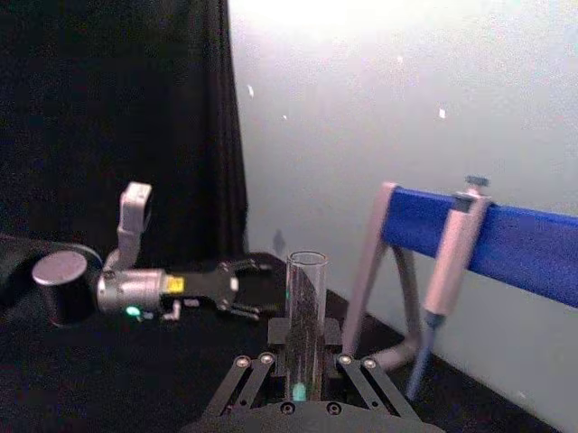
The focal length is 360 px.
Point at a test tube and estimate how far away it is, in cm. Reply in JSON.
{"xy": [305, 265], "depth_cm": 13.8}
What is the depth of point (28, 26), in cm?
80.8
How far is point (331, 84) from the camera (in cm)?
67.6
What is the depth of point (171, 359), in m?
0.548
